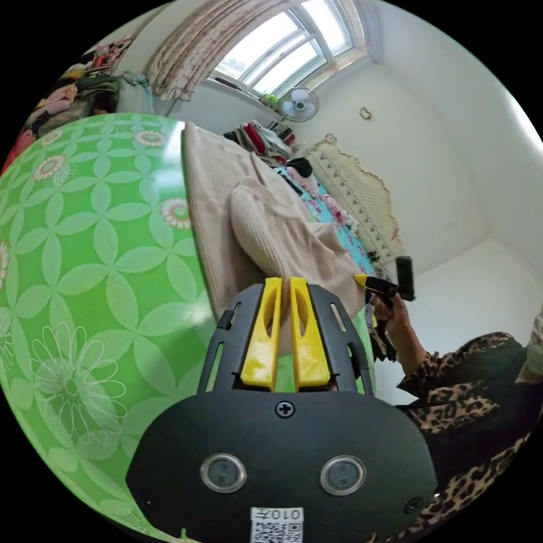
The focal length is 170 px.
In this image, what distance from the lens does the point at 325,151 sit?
2235mm

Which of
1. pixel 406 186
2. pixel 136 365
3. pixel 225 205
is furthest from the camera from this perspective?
pixel 406 186

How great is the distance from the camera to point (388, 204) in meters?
2.12

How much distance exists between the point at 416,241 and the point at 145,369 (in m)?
3.29

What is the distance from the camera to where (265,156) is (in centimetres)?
102.7

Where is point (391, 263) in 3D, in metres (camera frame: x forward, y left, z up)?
(2.435, -2.045, 0.163)

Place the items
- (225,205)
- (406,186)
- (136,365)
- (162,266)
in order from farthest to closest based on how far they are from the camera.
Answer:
(406,186) → (225,205) → (162,266) → (136,365)

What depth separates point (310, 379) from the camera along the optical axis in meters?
0.06

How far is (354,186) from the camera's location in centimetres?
224.7

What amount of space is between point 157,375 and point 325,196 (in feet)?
7.79

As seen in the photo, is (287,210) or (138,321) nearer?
(138,321)

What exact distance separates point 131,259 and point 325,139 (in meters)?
3.09

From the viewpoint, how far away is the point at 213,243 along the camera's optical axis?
242mm

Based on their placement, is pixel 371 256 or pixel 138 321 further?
pixel 371 256

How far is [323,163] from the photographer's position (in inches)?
91.37

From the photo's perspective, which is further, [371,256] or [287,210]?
[371,256]

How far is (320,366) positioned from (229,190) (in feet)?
1.16

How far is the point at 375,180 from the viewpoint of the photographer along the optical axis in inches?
81.65

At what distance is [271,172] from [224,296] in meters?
0.46

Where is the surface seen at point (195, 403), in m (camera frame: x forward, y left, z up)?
(0.045, 0.027, -0.046)

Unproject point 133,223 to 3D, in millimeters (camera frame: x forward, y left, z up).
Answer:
(175, 182, 66)

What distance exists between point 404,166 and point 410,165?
103 millimetres

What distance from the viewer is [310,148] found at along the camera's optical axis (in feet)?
7.61
